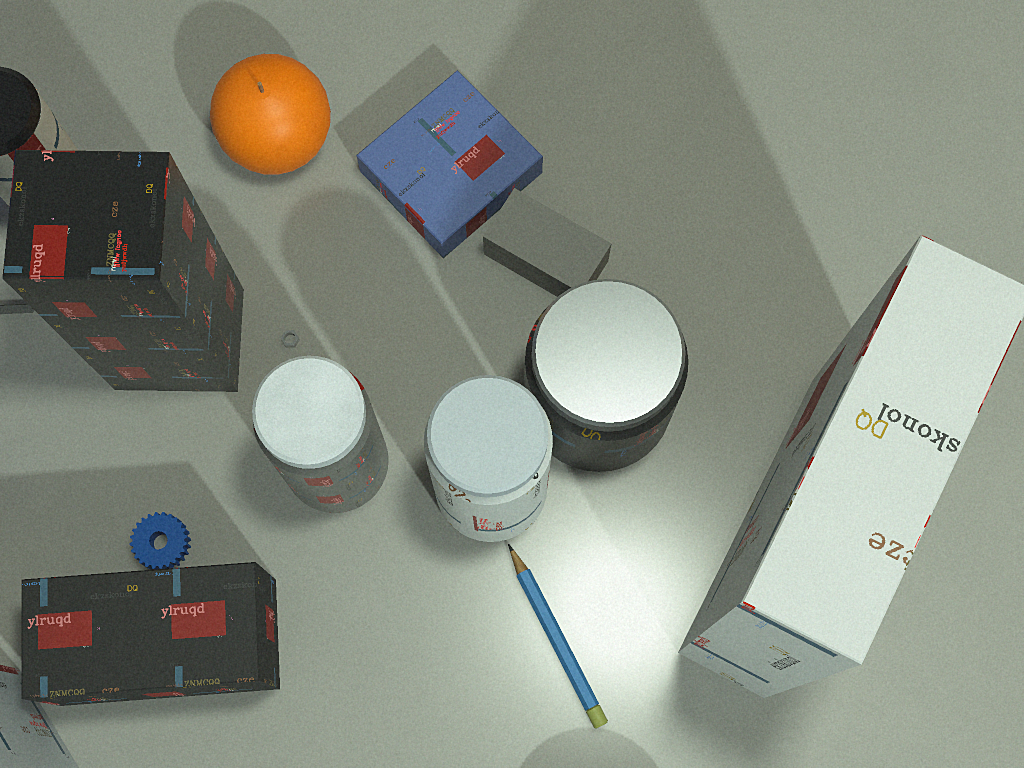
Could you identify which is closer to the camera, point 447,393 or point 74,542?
point 447,393

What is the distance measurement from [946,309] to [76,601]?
0.475 metres

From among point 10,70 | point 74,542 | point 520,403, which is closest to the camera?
point 520,403

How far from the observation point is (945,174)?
99.0 centimetres

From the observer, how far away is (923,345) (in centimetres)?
68.9

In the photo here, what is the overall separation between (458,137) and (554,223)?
82mm

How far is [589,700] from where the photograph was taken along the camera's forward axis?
90.2 centimetres

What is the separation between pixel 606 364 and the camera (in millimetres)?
843

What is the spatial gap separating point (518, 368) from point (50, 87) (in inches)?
13.77

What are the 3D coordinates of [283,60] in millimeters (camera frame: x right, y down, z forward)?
(-137, -194, 946)

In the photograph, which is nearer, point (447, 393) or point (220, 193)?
point (447, 393)

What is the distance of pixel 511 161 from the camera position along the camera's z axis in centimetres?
96.2

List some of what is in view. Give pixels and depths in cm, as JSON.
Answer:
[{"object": "jar", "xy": [489, 457], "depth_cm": 79.0}, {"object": "pencil", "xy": [558, 642], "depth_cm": 91.0}]

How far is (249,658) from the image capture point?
84.0 centimetres

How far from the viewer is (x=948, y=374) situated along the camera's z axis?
686mm

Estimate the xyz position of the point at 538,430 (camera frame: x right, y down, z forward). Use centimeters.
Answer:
(1.3, 2.3, 79.4)

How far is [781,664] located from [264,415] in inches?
11.27

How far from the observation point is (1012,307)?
2.276 ft
